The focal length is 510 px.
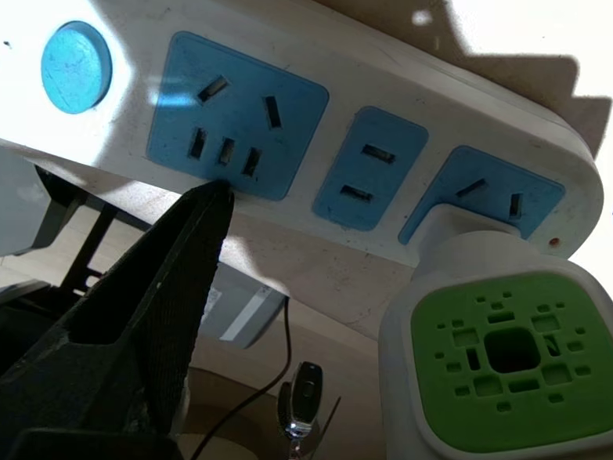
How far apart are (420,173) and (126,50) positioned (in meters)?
0.084

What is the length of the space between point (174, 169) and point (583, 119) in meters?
0.133

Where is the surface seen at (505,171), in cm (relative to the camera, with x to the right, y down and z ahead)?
(5.9, -1.7, 14.3)

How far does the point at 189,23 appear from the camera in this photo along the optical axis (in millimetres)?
128

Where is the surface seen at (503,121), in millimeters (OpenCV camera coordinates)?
(56, -31, 138)

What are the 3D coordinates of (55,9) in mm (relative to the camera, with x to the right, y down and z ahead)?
(-60, -54, 131)

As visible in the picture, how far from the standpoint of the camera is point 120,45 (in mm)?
134

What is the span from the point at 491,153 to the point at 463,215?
0.019m

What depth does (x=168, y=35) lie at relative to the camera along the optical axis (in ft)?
0.428

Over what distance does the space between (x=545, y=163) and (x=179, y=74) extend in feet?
0.344

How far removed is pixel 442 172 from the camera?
144 millimetres

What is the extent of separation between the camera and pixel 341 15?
147 millimetres

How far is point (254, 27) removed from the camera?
0.417ft

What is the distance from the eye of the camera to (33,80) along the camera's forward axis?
5.61 inches

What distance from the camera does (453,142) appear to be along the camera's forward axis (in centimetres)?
13.9

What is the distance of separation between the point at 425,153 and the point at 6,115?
0.381 feet

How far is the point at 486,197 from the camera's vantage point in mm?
148
